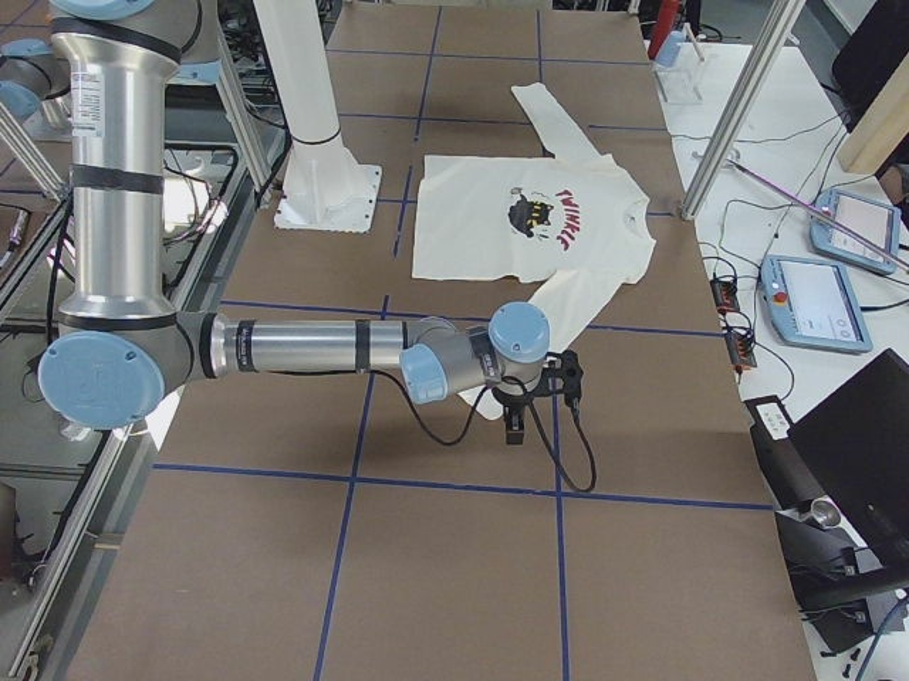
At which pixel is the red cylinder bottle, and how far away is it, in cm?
(663, 23), 200.5 cm
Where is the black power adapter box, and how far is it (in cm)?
(787, 467), 107.6 cm
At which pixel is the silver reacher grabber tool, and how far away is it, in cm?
(814, 210), 157.8 cm
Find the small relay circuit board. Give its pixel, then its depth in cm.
(725, 292), 137.3 cm
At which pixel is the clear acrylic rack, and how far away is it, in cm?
(678, 68), 195.8 cm
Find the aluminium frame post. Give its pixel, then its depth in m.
(781, 23), 1.011 m
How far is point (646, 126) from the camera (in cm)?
169.4
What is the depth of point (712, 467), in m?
1.035
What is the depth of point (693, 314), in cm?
125.4
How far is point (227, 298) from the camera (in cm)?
126.1
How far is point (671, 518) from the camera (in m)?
0.977
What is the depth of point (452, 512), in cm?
98.2
